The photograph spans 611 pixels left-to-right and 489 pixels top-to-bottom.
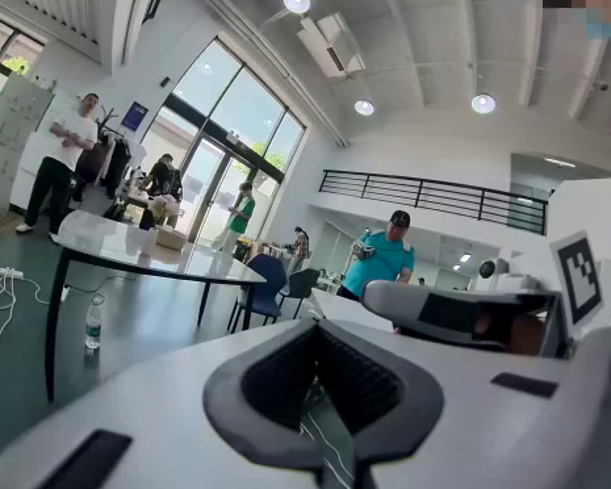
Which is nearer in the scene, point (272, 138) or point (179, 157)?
point (179, 157)

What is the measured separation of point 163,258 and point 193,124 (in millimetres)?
3904

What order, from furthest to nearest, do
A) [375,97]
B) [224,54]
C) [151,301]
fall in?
1. [375,97]
2. [224,54]
3. [151,301]

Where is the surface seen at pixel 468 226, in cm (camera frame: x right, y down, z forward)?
(367.0, -31.7, 369.4)

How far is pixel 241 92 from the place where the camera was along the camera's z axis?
387.8 cm

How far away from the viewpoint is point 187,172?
146.14 inches

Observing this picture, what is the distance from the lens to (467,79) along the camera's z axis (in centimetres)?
306.4

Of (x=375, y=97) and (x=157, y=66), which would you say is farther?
(x=375, y=97)

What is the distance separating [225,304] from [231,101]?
4338mm

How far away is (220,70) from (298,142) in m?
2.954

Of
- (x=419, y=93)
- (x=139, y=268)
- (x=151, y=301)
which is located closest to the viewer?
(x=139, y=268)

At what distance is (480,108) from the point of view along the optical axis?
2808mm

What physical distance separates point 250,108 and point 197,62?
5.433ft

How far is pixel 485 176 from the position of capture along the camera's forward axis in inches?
141.26

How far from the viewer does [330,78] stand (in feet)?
15.311

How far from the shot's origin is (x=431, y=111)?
4.512m

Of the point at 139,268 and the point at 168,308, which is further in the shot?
the point at 168,308

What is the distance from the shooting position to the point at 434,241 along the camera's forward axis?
479.3 centimetres

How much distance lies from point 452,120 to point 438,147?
1079 millimetres

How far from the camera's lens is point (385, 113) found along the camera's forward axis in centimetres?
538.9

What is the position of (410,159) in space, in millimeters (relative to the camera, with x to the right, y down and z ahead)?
(2902, -2296, 4742)

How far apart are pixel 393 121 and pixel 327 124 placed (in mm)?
2124

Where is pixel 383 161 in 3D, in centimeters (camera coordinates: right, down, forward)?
(226.0, -240.7, 520.8)
